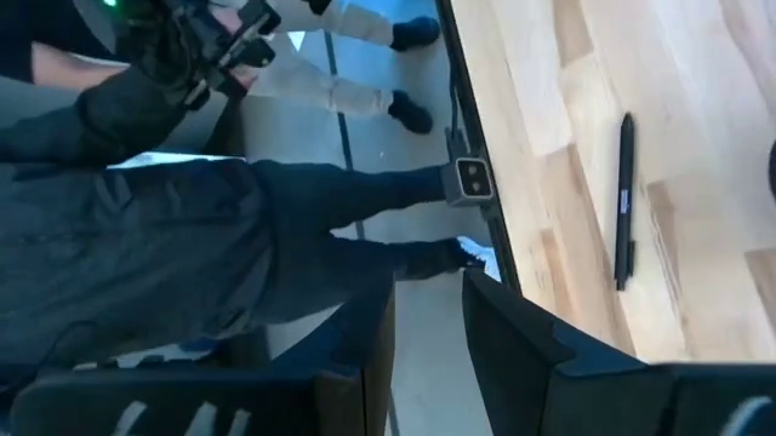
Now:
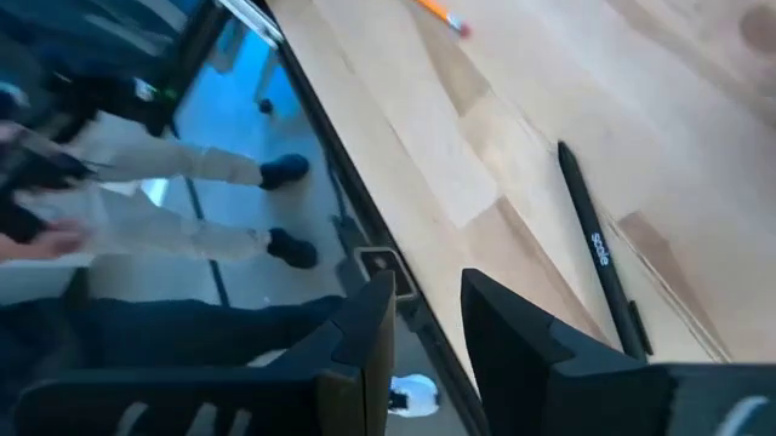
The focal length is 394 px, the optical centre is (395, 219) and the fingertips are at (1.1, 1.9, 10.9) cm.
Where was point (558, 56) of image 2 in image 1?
[655, 39]
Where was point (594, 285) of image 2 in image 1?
[613, 223]
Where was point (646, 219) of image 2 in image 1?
[666, 188]
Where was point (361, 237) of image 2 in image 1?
[464, 146]
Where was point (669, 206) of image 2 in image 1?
[685, 184]
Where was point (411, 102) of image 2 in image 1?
[527, 41]
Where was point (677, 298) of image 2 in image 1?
[663, 247]
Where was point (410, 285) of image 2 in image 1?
[490, 188]
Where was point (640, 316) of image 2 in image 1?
[634, 251]
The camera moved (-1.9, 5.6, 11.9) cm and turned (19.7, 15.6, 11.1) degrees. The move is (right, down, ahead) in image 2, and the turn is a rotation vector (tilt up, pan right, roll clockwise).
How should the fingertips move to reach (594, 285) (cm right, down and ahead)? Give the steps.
In image 1: (613, 223)
Lens distortion: small
Corrected for the turn = (613, 223) rotated by (-19.7, -15.6, -11.1) degrees = (504, 326)
Shift in x = 504 - 594 = -90 px
Pixels from centre = 504 - 395 = 109 px
Depth = (focal length * move right - pixels from centre * move ahead) / shift = (394 * (-1.9) - 109 * 11.9) / (-90) = (-748.6 - 1297.1) / (-90) = -2045.7 / (-90) = 22.7 cm
Right of the camera = (x - centre x) * depth / focal length = (594 - 395) * 22.7 / 394 = 11.5 cm
Down from the camera = (y - centre y) * depth / focal length = (285 - 219) * 22.7 / 394 = 3.8 cm
Offset = (right, down, depth) - fingertips = (11.5, 3.8, 22.7) - (1.1, 1.9, 10.9) = (10.4, 1.9, 11.8) cm
Between the fingers? no
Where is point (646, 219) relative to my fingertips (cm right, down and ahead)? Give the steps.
In image 1: (666, 188)
Lens distortion: small
Corrected for the turn = (666, 188) rotated by (-19.7, -15.6, -11.1) degrees = (535, 284)
Shift in x = 535 - 646 = -111 px
Pixels from centre = 535 - 395 = 140 px
Depth = (focal length * move right - pixels from centre * move ahead) / shift = (394 * (-1.9) - 140 * 11.9) / (-111) = (-748.6 - 1666) / (-111) = -2414.6 / (-111) = 21.8 cm
Right of the camera ≈ 14.1 cm
Down from the camera ≈ 0.0 cm
Offset = (right, down, depth) - fingertips = (14.1, 0.0, 21.8) - (1.1, 1.9, 10.9) = (13.0, -1.9, 10.9) cm
Between the fingers? no
